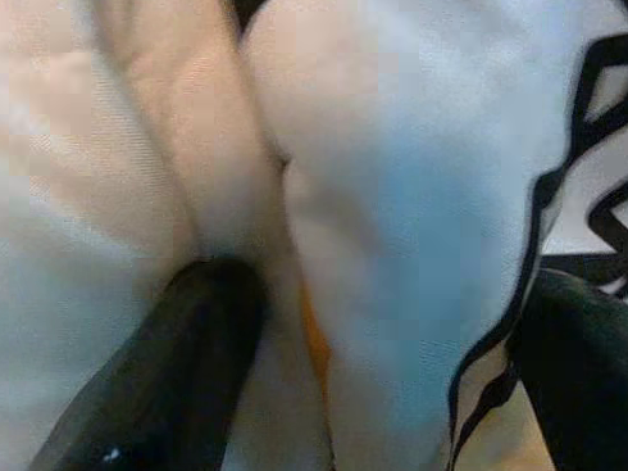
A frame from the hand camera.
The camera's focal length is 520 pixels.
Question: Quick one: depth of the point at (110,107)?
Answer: Roughly 7.6 centimeters from the viewpoint.

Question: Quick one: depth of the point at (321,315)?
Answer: Roughly 7.5 centimeters from the viewpoint.

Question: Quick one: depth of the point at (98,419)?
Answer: Roughly 6.2 centimeters from the viewpoint.

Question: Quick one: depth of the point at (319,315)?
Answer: Roughly 7.6 centimeters from the viewpoint.

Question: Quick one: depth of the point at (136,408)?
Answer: Roughly 6.3 centimeters from the viewpoint.

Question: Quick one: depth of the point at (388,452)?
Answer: Roughly 8.2 centimeters from the viewpoint.

